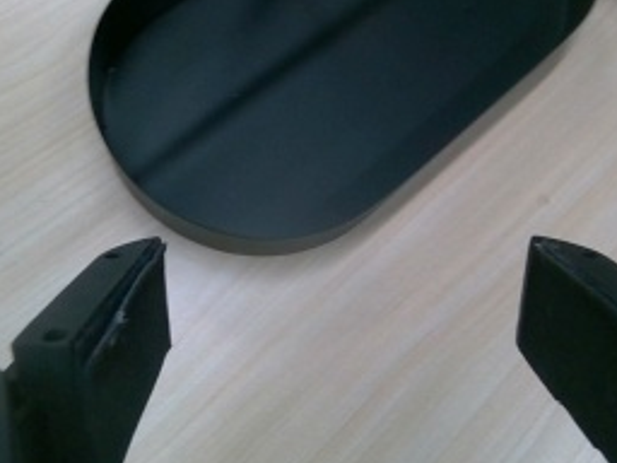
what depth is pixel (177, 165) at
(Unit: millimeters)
Its depth is about 243 mm.

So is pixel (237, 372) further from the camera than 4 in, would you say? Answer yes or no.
yes

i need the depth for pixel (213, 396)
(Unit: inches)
Looks like 8.5 in.

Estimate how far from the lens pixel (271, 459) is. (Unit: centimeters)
21.3 cm or so.

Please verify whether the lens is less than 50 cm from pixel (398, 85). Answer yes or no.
yes

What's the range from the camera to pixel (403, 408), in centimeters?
Estimated at 22.8 cm.

